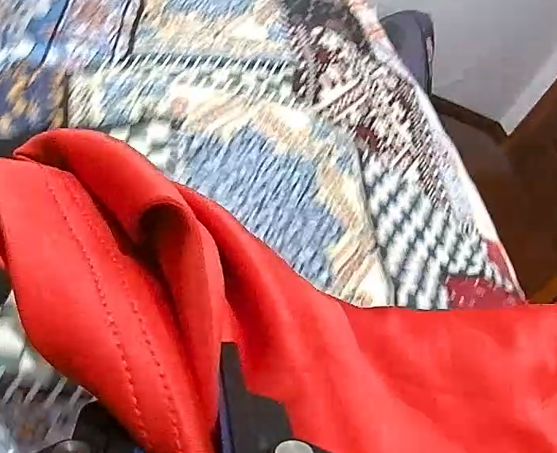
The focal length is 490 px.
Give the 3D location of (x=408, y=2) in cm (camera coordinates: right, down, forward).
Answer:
(48.8, -77.8, 156.6)

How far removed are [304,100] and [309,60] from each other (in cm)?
5.4

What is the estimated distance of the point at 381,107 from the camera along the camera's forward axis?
0.573m

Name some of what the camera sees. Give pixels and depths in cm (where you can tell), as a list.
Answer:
- red garment (422, 408)
- patchwork bedspread (223, 58): 47.1 cm

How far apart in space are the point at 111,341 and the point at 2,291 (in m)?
0.160

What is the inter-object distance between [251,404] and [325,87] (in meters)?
0.459

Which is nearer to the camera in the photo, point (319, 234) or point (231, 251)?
point (231, 251)

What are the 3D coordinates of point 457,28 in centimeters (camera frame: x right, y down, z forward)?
(71.9, -74.9, 169.3)

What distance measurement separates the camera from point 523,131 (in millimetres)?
2061

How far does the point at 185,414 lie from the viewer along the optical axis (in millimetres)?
84

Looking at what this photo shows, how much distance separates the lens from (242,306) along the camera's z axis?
0.129 metres

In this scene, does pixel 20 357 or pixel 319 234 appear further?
pixel 319 234

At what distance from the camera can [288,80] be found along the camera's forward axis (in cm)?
48.1

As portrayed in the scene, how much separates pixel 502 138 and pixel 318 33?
6.438 feet

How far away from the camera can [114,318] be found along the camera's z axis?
8.8 centimetres

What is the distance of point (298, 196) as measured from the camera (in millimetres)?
344

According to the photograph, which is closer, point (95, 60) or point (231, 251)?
point (231, 251)

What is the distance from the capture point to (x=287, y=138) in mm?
374
